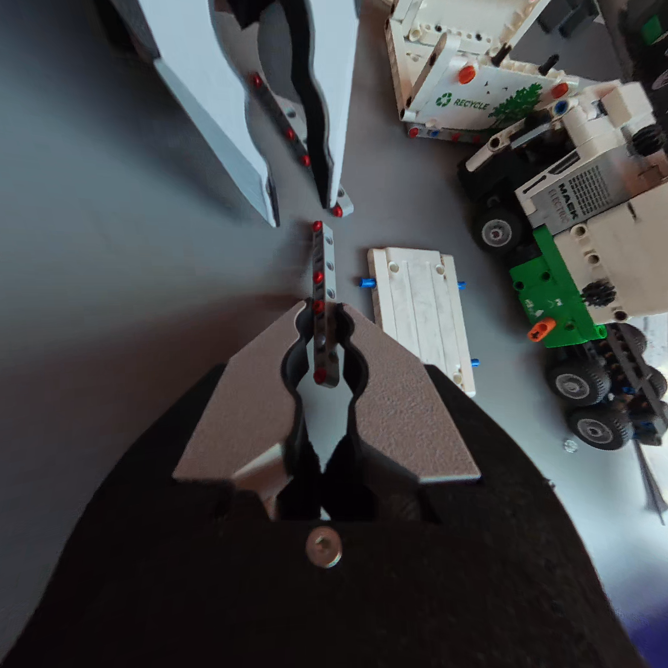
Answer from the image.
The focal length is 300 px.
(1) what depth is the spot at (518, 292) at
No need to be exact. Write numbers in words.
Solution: twenty-one centimetres
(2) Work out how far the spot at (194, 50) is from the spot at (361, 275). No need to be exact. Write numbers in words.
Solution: eleven centimetres
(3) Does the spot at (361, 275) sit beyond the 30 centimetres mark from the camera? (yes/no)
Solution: no
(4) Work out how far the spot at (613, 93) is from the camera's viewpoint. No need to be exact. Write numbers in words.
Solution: fourteen centimetres
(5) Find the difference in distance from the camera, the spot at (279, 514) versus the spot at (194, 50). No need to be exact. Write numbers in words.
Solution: four centimetres
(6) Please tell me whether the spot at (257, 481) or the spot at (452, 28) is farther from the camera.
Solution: the spot at (452, 28)
